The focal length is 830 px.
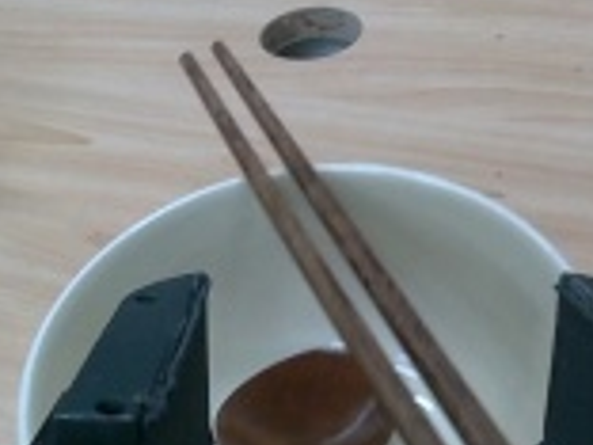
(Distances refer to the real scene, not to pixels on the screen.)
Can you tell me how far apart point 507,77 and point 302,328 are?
7.07 inches

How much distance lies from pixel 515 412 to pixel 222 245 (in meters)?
0.085

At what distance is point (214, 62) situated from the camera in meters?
0.396

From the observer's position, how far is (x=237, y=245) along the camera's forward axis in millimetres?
218

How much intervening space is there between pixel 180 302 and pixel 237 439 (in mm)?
96

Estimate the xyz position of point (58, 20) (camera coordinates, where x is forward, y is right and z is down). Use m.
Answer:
(0.449, -0.126, -0.106)

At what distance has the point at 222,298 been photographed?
0.220m

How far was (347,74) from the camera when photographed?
1.226ft

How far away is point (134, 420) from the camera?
0.071 m

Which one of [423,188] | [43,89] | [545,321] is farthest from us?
[43,89]

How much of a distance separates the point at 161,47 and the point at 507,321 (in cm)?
27.0

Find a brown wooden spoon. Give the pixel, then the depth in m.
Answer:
(294,416), 0.199 m

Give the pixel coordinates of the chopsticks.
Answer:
(401,401)

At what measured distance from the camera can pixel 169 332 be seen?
87 mm

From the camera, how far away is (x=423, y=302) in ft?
0.707

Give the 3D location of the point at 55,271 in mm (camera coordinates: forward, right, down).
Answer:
(302, -88, 18)

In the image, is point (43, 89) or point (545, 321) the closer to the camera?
point (545, 321)

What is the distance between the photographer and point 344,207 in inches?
8.39
